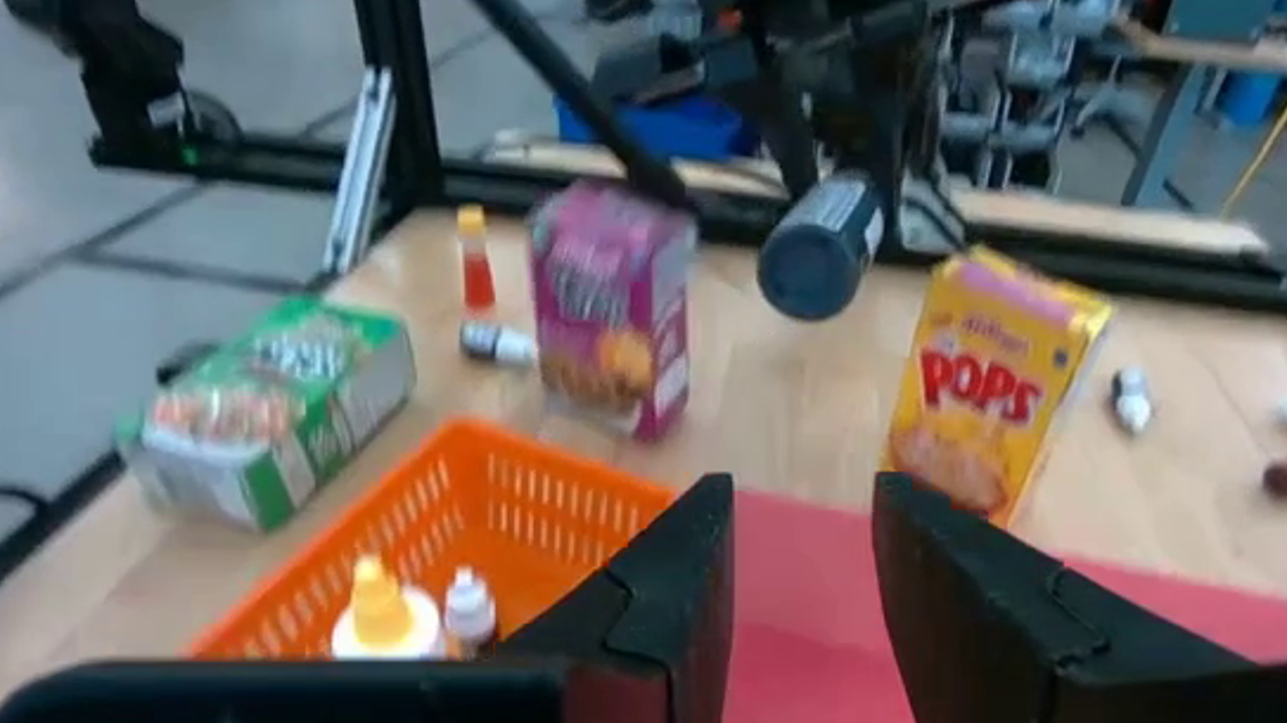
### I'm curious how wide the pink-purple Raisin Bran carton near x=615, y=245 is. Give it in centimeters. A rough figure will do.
around 8 cm

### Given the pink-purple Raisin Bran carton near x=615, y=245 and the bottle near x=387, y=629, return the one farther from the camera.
the pink-purple Raisin Bran carton

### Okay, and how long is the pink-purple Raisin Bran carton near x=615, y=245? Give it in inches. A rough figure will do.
around 5 in

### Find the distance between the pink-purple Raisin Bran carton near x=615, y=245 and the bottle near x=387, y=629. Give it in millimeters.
around 207 mm

